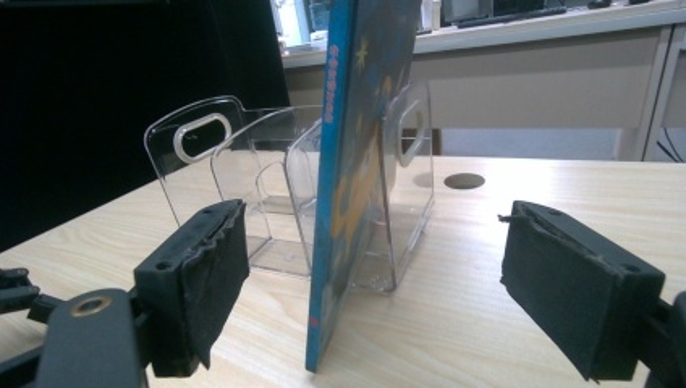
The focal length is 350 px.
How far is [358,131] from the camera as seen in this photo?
6.95 inches

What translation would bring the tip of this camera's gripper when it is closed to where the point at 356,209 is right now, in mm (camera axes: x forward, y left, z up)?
(113, 0, -3)

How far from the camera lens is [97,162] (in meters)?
1.258

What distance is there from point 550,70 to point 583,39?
130mm

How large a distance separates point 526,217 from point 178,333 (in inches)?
3.21

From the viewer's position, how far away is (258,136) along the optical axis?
393 millimetres

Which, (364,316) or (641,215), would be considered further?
(641,215)

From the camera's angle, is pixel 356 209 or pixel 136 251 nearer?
pixel 356 209

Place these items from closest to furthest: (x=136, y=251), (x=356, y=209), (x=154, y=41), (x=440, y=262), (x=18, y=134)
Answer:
(x=356, y=209) → (x=440, y=262) → (x=136, y=251) → (x=18, y=134) → (x=154, y=41)

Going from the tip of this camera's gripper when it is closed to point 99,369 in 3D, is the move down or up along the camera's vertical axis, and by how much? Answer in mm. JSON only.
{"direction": "down", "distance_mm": 17}

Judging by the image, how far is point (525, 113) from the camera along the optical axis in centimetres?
139.2

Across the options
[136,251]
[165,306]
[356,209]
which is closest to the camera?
[165,306]

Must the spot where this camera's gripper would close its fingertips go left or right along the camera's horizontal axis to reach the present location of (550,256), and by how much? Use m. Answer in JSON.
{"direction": "right", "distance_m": 0.038}

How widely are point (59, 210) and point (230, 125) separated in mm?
1137

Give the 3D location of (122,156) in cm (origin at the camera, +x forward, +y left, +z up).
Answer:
(132.3, 83.3, 14.4)

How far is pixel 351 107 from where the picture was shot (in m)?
0.151

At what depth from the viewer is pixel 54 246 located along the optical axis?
0.459 metres

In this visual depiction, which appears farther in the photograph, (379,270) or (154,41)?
(154,41)

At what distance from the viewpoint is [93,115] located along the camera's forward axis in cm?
122.3

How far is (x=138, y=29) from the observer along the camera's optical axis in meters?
1.309

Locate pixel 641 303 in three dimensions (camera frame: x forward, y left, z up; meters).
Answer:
(0.063, -0.054, -0.020)

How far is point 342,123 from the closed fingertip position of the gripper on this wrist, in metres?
0.046

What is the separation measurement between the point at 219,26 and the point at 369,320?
1560 millimetres

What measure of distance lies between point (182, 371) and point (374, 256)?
271 mm

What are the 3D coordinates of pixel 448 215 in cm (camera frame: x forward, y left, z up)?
(38.2, -11.6, -2.4)

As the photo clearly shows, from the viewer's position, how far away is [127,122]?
1.322m

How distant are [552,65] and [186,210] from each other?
138.6cm
